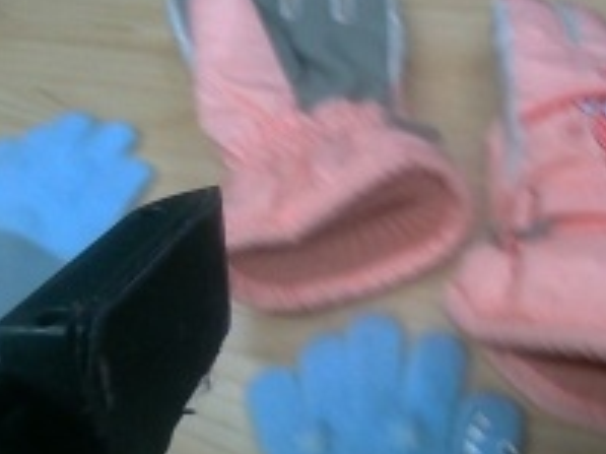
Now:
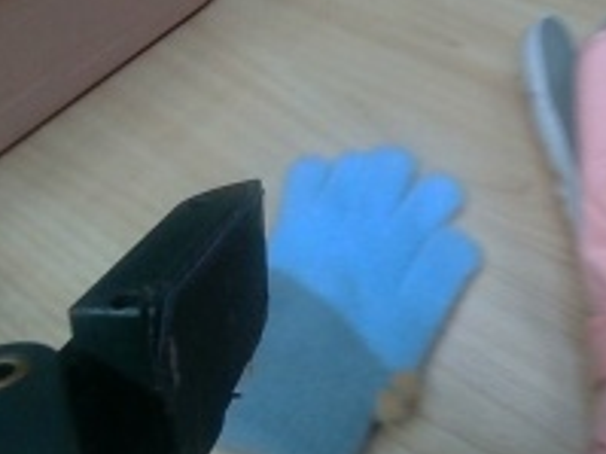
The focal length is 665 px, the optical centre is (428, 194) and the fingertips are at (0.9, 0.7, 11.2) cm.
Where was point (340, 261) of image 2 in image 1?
[27, 203]
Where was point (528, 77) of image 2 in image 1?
[173, 29]
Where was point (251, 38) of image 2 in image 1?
out of view
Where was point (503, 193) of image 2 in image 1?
[174, 125]
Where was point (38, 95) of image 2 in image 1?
out of view
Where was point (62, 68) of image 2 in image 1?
out of view
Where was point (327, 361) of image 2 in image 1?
[15, 274]
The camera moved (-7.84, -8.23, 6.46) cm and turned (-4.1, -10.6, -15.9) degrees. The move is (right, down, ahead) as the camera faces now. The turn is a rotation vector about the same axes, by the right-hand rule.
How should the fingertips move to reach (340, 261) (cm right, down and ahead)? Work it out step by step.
In image 1: (27, 203)
Lens distortion: small
With the camera's turn undone = (27, 203) rotated by (4.1, 10.6, 15.9) degrees = (194, 72)
Parallax in y = 72 - 261 = -189 px
Pixels from centre = 72 - 194 = -122 px
Depth = (focal length * move down - pixels from centre * move ahead) / parallax = (665 * (-8.23) - (-122) * 6.46) / (-189) = (-5472.95 - (-788.12)) / (-189) = -4684.83 / (-189) = 24.8 cm
Right of the camera = (x - centre x) * depth / focal length = (340 - 428) * 24.8 / 665 = -3.3 cm
Down from the camera = (y - centre y) * depth / focal length = (261 - 194) * 24.8 / 665 = 2.5 cm
From the fingertips = (right, down, depth) - fingertips = (-3.3, 2.5, 24.8) - (0.9, 0.7, 11.2) = (-4.2, 1.8, 13.6) cm
Would the fingertips close on that exact spot? no
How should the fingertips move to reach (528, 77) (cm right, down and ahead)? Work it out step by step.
In image 1: (173, 29)
Lens distortion: small
With the camera's turn undone = (173, 29) rotated by (4.1, 10.6, 15.9) degrees = (360, -59)
Parallax in x = 360 - 528 = -168 px
Pixels from centre = 360 - 428 = -68 px
Depth = (focal length * move right - pixels from centre * move ahead) / parallax = (665 * (-7.84) - (-68) * 6.46) / (-168) = (-5213.6 - (-439.28)) / (-168) = -4774.32 / (-168) = 28.4 cm
Right of the camera = (x - centre x) * depth / focal length = (528 - 428) * 28.4 / 665 = 4.3 cm
Down from the camera = (y - centre y) * depth / focal length = (77 - 194) * 28.4 / 665 = -5.0 cm
From the fingertips = (right, down, depth) - fingertips = (4.3, -5.0, 28.4) - (0.9, 0.7, 11.2) = (3.4, -5.7, 17.2) cm
Would the fingertips close on that exact spot? no
